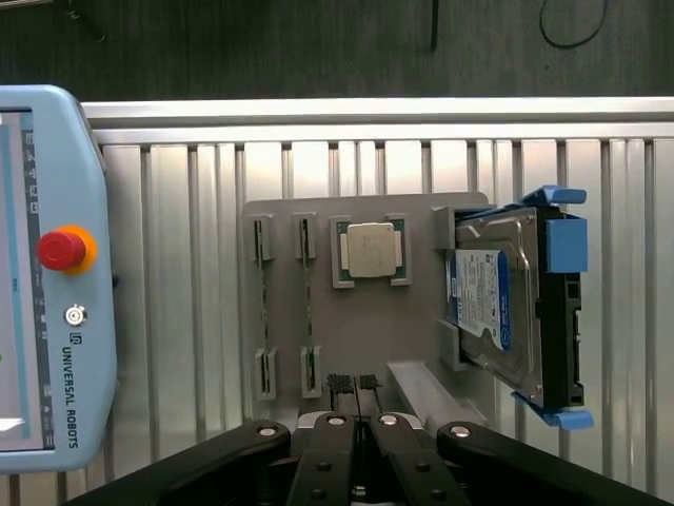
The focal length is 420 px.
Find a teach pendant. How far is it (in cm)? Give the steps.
Location: (43, 274)
Endpoints: (58, 88), (58, 471)
Apparent size = 471 - 88 = 383 px
Real size ≈ 29.5 cm
Depth = focal length * real size / apparent size = 420 * 29.5 / 383 = 32.3 cm
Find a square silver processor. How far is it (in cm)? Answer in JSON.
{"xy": [370, 250], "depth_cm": 33.4}
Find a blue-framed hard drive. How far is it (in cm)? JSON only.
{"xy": [506, 300], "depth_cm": 23.7}
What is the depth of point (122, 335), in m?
0.352
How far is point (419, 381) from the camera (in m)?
0.305
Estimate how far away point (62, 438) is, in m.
0.320
